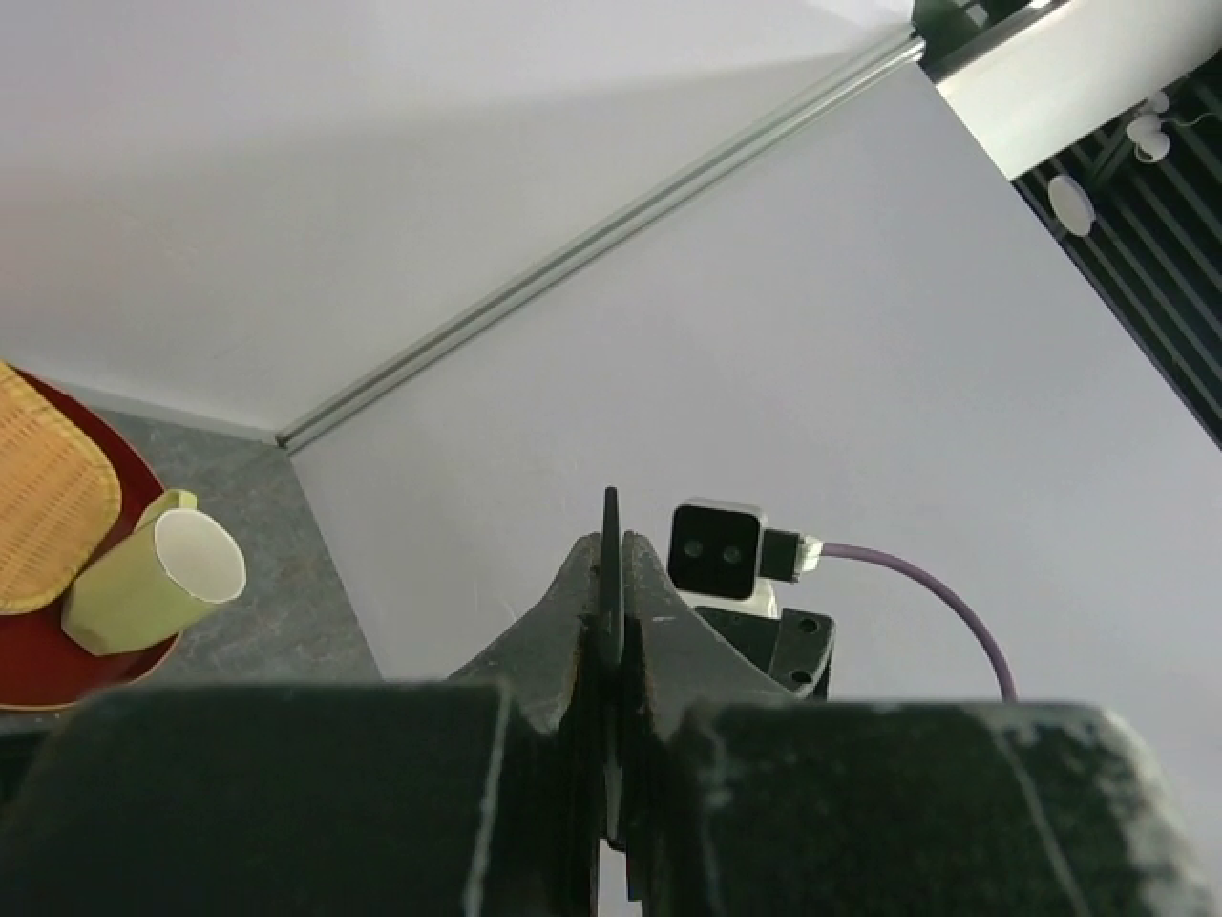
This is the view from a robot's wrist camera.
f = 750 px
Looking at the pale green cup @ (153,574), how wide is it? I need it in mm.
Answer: 77 mm
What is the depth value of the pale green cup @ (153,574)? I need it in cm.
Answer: 53.0 cm
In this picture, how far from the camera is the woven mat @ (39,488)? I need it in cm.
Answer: 58.9 cm
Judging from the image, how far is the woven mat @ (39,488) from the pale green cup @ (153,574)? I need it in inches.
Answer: 6.1 in
